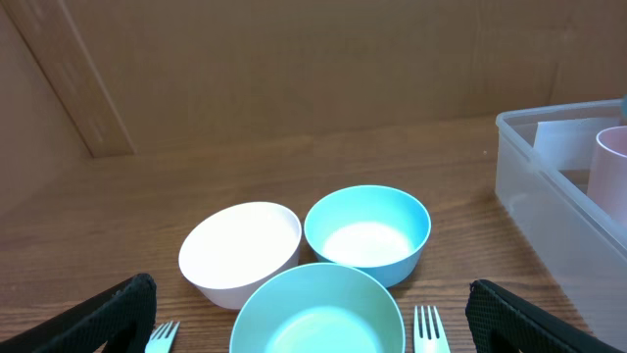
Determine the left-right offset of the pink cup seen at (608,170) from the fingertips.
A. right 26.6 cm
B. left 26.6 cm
A
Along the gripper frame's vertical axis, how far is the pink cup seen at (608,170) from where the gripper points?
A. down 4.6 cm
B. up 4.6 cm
A
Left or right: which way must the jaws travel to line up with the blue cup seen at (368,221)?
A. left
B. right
B
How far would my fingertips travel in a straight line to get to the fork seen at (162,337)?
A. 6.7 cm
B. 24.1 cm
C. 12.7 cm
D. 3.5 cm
B
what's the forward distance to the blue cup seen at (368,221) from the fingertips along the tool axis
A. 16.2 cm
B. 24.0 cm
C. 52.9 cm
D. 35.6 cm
B
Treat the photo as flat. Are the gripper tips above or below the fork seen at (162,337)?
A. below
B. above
B
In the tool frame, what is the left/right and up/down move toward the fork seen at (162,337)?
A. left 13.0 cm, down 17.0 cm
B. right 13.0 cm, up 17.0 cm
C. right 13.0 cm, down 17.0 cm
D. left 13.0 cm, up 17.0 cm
A
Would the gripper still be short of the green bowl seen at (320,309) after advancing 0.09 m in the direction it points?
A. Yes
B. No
A
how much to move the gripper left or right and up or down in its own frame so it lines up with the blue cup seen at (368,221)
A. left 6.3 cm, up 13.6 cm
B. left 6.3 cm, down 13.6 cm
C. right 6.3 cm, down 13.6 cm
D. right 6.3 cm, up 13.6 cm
C
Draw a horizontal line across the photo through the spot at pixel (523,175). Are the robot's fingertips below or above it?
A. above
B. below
B
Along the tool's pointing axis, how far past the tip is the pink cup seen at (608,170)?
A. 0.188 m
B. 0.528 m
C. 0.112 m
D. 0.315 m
A
